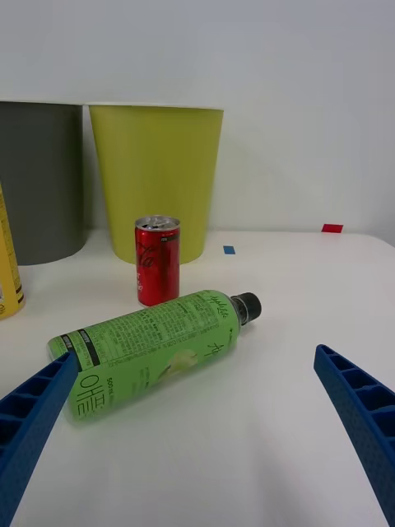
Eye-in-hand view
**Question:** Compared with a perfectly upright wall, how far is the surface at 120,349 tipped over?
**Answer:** 56°

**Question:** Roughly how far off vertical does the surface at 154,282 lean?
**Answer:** 2°

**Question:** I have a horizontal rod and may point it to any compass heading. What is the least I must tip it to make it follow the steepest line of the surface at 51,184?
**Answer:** 85°

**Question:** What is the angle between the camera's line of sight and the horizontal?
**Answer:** 25°

